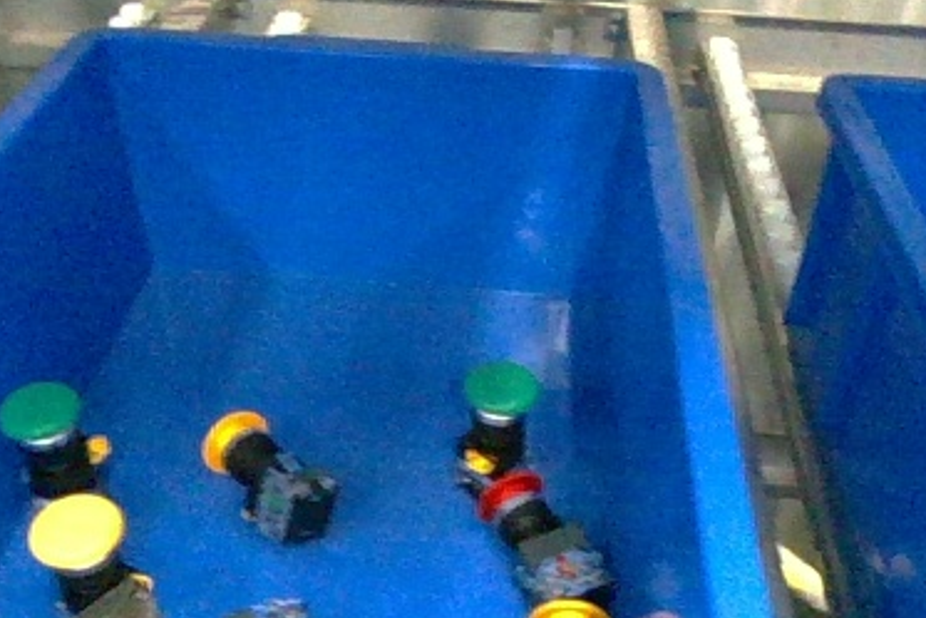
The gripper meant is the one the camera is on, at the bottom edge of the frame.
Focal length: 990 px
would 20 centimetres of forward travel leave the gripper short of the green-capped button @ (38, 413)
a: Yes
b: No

a

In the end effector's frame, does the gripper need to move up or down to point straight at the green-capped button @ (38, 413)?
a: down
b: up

a

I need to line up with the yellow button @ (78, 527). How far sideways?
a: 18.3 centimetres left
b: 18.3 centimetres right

a

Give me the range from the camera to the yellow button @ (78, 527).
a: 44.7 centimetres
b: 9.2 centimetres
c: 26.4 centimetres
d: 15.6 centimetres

a

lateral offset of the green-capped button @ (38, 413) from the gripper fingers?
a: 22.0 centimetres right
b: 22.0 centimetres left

b

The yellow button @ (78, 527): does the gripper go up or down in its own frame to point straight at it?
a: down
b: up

a

